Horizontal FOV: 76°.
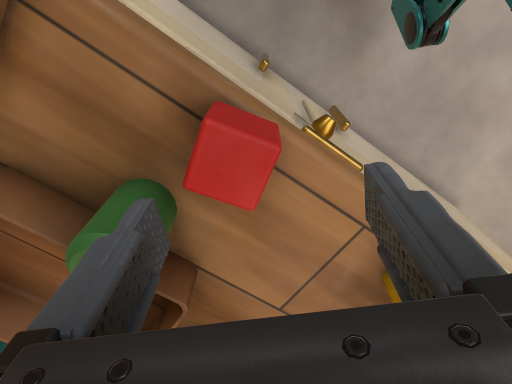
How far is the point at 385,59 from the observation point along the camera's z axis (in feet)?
3.303

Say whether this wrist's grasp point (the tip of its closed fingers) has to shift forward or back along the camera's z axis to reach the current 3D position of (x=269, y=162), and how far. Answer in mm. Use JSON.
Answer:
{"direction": "forward", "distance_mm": 43}

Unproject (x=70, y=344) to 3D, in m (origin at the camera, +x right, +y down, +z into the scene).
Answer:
(-0.039, 0.032, 0.069)

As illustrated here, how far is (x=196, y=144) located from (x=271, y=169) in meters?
0.047

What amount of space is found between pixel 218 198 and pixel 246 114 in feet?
0.200

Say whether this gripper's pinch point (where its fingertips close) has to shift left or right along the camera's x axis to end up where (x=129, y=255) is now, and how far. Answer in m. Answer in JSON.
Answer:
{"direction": "left", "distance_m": 0.047}

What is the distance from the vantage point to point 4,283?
0.307 m

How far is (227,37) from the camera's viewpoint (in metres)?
0.973

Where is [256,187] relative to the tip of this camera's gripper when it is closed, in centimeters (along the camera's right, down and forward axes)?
(-0.2, -1.0, 5.1)

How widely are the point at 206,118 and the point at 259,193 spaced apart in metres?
0.056

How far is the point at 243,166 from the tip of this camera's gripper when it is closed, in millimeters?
51

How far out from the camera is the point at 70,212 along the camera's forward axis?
254 millimetres

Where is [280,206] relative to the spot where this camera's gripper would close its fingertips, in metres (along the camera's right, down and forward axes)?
(0.018, 0.005, 0.115)

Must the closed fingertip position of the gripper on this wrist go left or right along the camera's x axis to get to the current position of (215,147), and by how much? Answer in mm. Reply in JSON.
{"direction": "left", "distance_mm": 26}

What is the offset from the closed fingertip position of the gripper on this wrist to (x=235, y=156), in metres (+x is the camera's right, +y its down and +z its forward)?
(-0.014, -0.028, 0.042)

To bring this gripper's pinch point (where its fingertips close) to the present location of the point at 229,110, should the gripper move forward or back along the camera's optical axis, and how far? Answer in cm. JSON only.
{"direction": "forward", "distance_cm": 6.2}

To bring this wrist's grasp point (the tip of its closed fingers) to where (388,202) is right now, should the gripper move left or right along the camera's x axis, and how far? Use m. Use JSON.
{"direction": "right", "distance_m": 0.043}

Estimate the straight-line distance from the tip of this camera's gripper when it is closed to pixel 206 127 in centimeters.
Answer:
6.3

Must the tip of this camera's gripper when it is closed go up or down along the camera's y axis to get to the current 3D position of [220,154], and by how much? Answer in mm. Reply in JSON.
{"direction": "up", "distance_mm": 29}

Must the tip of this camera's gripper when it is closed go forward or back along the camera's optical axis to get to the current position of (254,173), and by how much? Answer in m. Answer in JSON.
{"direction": "forward", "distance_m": 0.047}
